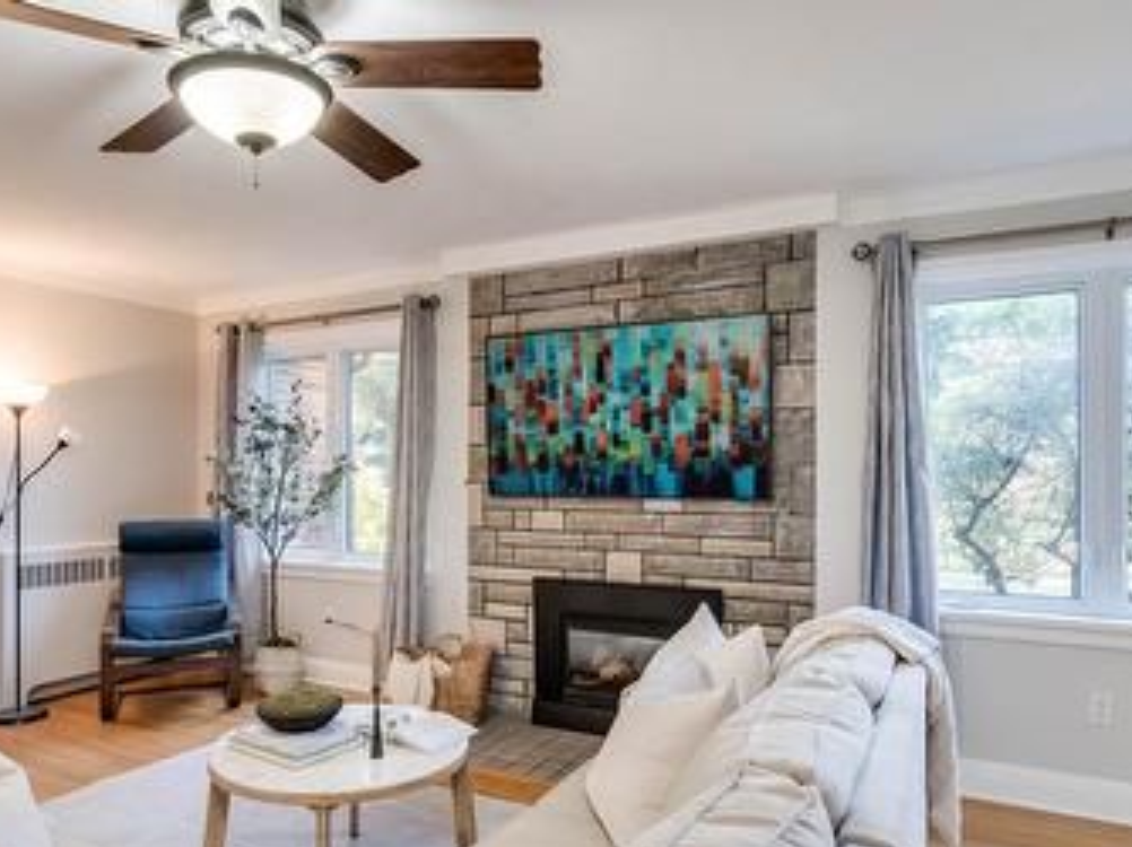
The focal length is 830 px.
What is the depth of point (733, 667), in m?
2.121
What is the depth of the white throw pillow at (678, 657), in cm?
219.1
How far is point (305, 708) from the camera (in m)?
2.413
